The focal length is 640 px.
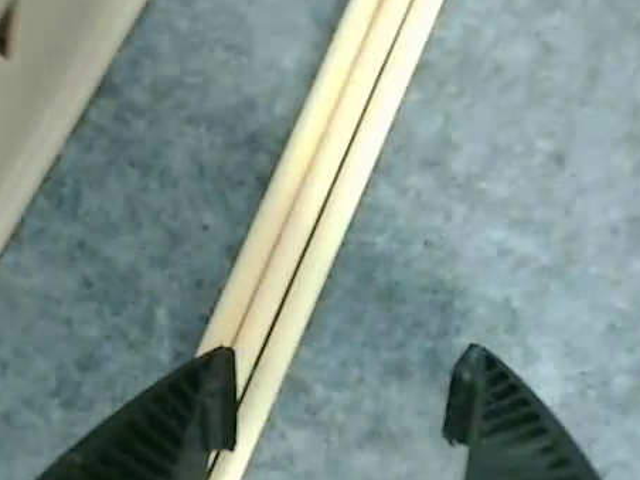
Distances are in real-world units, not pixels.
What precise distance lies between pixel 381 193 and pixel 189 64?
0.05 metres

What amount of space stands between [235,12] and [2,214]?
6.2 centimetres

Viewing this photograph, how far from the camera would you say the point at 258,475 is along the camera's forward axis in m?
0.13

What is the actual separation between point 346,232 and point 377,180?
0.042ft

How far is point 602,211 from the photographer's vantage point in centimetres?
13.6

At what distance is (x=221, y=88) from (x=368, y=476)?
8.5 cm

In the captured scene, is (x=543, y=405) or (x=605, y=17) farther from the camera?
(x=605, y=17)

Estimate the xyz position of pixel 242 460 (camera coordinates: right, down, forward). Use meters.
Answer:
(-0.016, 0.045, 0.128)

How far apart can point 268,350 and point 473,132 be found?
0.203ft

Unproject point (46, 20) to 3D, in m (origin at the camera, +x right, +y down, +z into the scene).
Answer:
(-0.047, -0.038, 0.108)

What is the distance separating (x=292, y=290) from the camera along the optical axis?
0.426 feet

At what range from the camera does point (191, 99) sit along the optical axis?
5.14 inches

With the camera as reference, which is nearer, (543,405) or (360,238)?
(543,405)

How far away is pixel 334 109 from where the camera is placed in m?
0.13

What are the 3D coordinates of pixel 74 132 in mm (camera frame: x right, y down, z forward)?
(-50, -22, 129)

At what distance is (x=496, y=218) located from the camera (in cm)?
13.4

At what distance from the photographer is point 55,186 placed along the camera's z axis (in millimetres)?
128

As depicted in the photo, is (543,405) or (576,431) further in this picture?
(576,431)

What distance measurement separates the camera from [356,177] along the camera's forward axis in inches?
5.19

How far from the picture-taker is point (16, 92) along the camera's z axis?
0.363 feet

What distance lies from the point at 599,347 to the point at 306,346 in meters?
0.06
